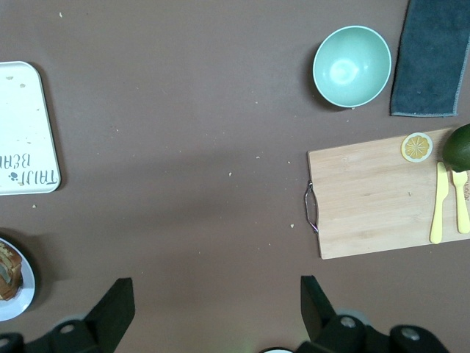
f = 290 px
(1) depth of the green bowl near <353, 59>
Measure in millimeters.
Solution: 520 millimeters
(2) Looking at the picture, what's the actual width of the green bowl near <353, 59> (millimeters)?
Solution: 131 millimeters
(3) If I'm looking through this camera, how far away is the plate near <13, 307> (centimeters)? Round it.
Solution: 65 centimeters
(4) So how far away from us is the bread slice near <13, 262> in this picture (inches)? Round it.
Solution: 24 inches
